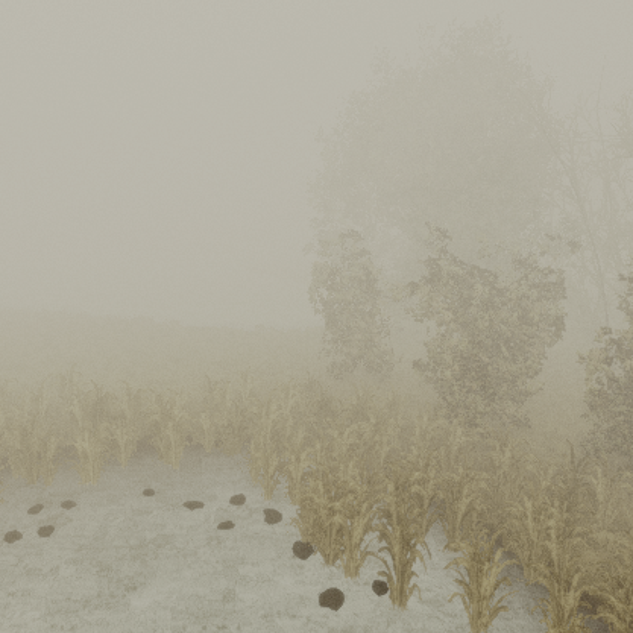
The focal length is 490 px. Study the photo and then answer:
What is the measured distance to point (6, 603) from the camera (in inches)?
311

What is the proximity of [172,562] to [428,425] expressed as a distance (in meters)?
6.84

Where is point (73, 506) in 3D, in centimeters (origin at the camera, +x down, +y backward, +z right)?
(426, -1044, -547)

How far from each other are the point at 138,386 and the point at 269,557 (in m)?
9.79

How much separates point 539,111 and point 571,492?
1602 cm

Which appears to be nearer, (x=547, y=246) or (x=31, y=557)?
(x=31, y=557)

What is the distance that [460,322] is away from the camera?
561 inches

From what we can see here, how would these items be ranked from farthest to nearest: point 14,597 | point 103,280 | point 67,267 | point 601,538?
point 67,267 → point 103,280 → point 601,538 → point 14,597

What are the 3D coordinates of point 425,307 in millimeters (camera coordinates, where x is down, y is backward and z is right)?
(-297, -15597, 3302)

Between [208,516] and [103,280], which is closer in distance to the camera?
[208,516]

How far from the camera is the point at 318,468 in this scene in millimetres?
11731

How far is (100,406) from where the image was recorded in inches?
502

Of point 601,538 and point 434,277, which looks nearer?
point 601,538

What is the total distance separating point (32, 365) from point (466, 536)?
16474 mm

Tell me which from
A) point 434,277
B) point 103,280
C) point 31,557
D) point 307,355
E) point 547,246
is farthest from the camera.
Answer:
point 103,280

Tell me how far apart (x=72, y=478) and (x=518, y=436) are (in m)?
12.7

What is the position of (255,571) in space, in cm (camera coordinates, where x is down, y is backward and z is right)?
(486, -932, -120)

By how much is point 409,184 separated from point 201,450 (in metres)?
17.8

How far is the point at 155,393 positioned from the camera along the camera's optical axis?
13767 mm

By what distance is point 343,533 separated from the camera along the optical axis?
894 cm

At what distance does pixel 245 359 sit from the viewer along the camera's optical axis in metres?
21.8

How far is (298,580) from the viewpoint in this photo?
9219 mm
